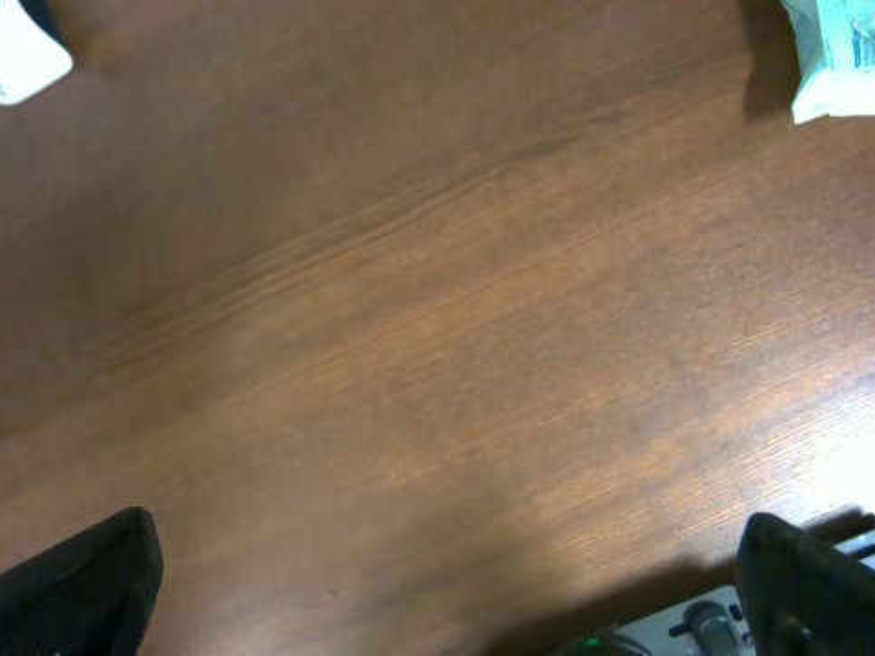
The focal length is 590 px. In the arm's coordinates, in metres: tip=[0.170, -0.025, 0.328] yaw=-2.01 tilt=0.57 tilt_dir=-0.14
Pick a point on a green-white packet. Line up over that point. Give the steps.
Green-white packet: at (857, 84)
Where the gripper would land: (534, 429)
Gap right in the picture ≈ 0.209 m
Gap up in the picture ≈ 0.224 m
Picture right, in the arm's axes = (cos(yaw), sin(yaw)) = (cos(-2.01), sin(-2.01)) = (-0.425, -0.905)
Picture up, in the arm's axes = (-sin(yaw), cos(yaw)) = (0.905, -0.425)
Move = gap right * picture right + gap up * picture up = 0.209 * (-0.425, -0.905) + 0.224 * (0.905, -0.425) = (0.114, -0.284) m
Goal = tip + move = (0.170, -0.025) + (0.114, -0.284) = (0.284, -0.309) m
Length of the move = sqrt(0.114^2 + (-0.284)^2) = 0.306 m
Lined up already (within 0.02 m)? 0.306 >= 0.02, so no
